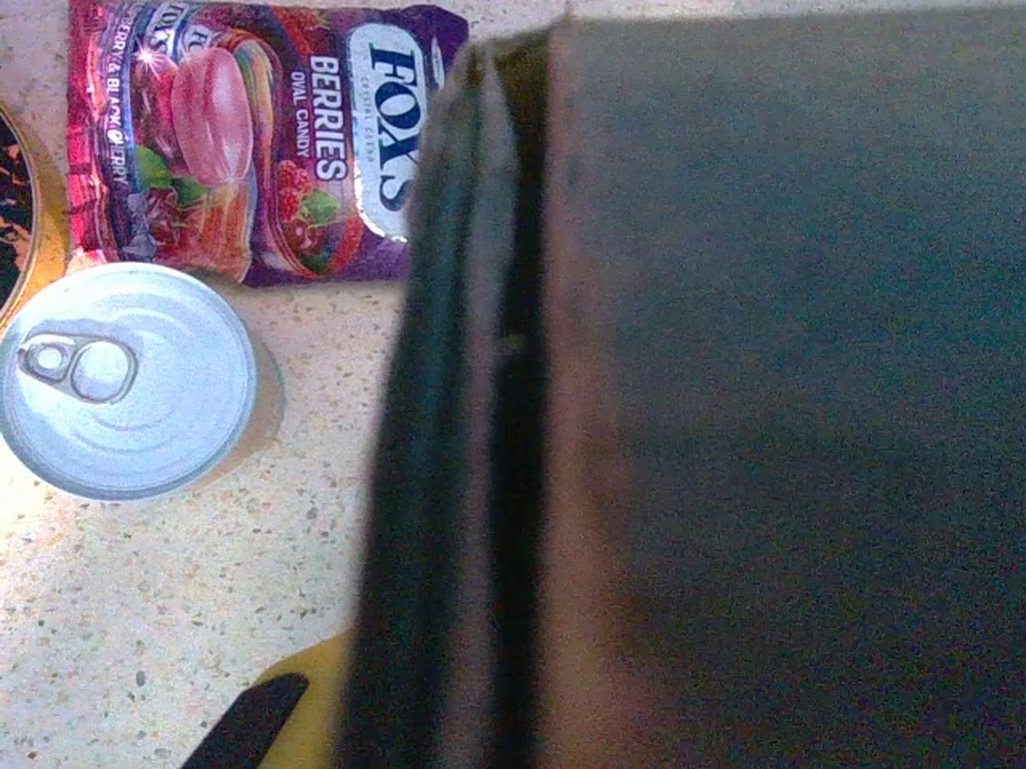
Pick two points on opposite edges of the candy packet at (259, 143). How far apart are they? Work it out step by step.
Real size ≈ 13.6 cm
Edges: (68, 140), (417, 147)
Size in pixels = √((417 − 68)² + (147 − 140)²) = 349 px
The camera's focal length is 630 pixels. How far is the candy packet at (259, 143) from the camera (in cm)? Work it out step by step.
Distance from the camera = focal length × real size / size in pixels = 630 × 13.6 / 349 = 24.6 cm
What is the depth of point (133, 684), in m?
0.233
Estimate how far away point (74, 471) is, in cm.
18.6
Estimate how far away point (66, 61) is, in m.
0.260
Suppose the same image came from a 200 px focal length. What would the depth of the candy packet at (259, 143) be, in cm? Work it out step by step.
Distance from the camera = focal length × real size / size in pixels = 200 × 13.6 / 349 = 7.8 cm
